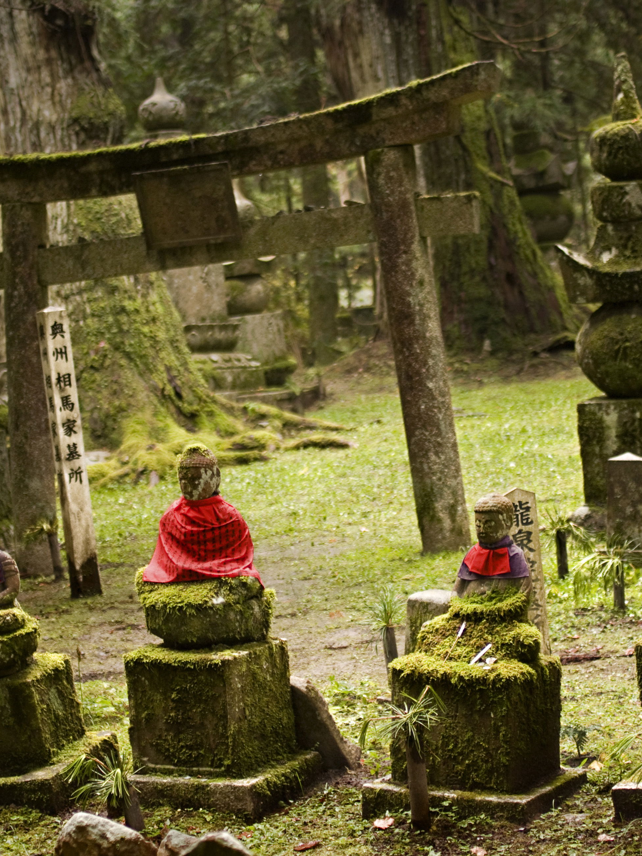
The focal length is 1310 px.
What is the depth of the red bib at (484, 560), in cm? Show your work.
Opposite edges: (462, 560), (510, 564)
True size ≈ 20.2 cm
Apparent size = sqrt((510 - 462)^2 + (564 - 560)^2) = 48 px
Distance = focal length * true size / apparent size = 1310 * 20.2 / 48 = 551.3 cm
